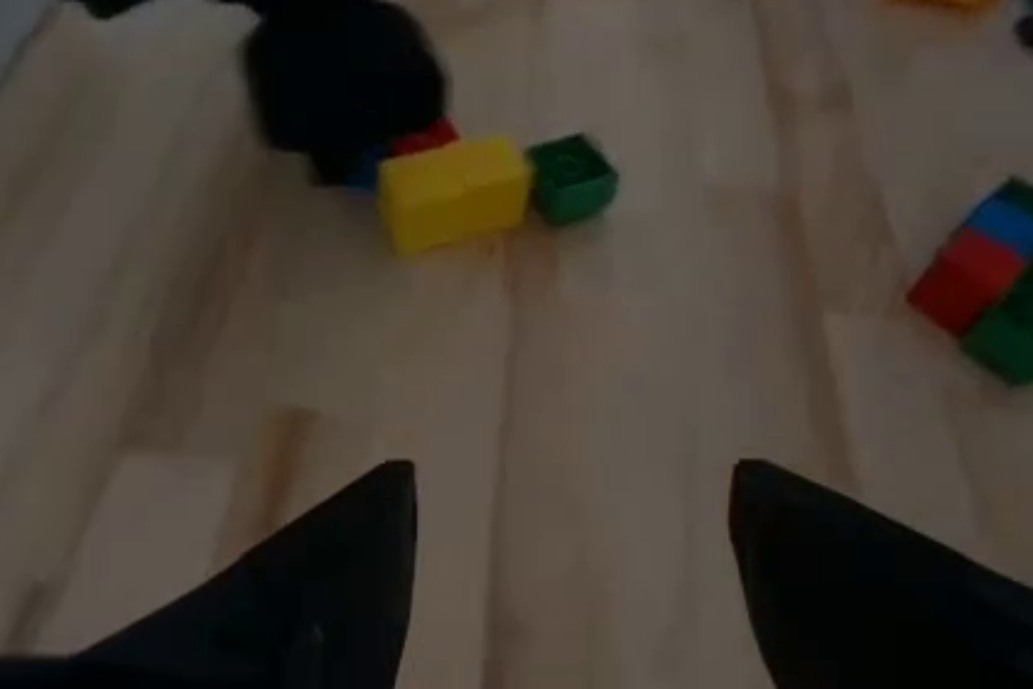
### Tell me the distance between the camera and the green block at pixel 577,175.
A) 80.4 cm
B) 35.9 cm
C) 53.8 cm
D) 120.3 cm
B)

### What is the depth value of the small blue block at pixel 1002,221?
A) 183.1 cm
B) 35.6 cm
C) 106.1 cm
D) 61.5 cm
B)

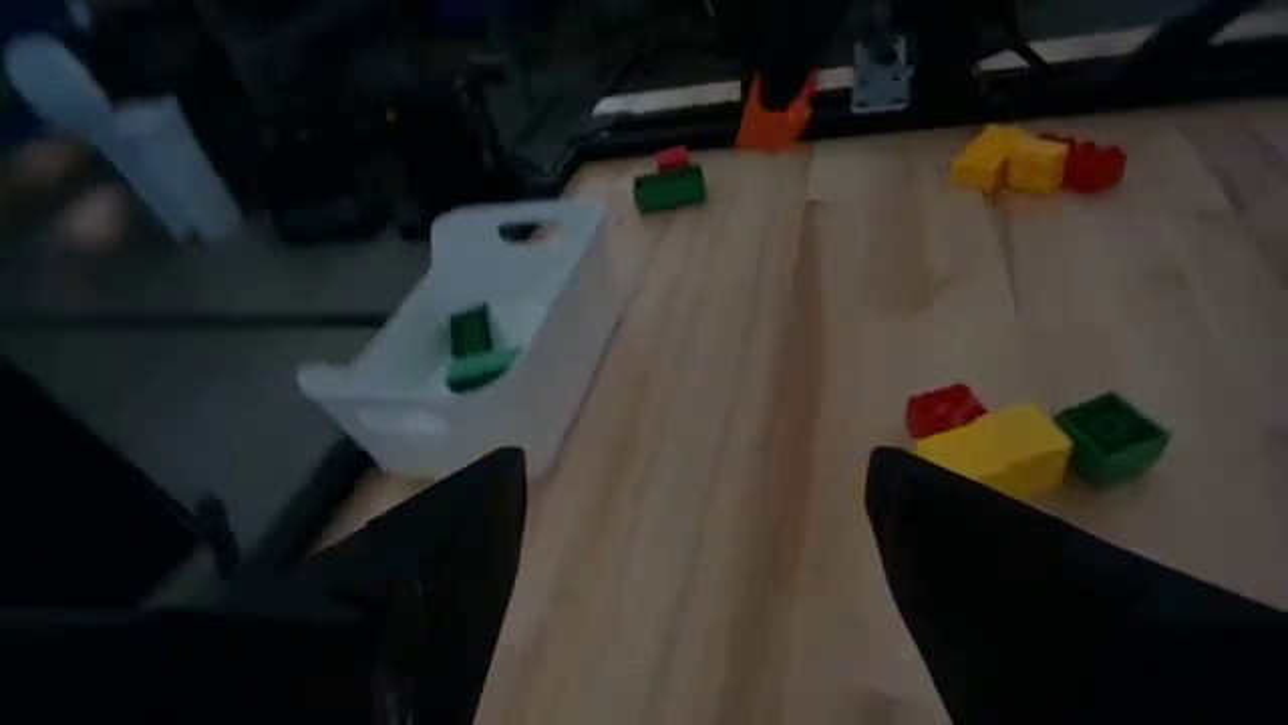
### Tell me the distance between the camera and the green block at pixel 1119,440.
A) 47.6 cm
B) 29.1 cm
B)

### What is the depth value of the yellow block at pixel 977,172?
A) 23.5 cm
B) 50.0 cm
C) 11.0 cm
B)

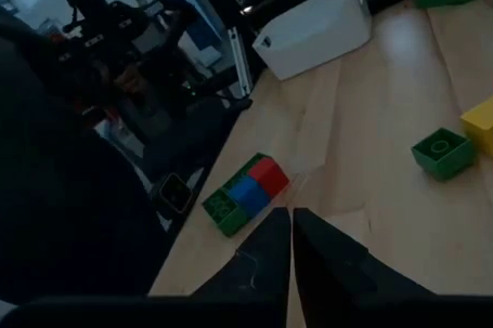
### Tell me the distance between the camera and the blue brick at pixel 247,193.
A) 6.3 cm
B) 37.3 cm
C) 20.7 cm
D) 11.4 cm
B)

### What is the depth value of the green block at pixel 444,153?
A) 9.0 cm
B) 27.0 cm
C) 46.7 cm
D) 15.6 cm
B)

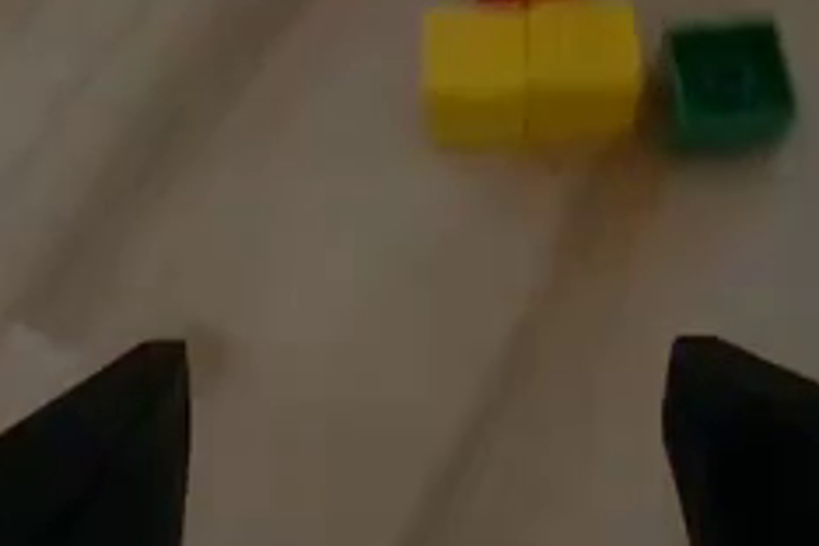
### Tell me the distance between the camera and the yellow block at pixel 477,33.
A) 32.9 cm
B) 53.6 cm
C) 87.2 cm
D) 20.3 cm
A)

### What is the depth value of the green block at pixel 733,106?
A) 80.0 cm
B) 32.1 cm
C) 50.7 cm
B)

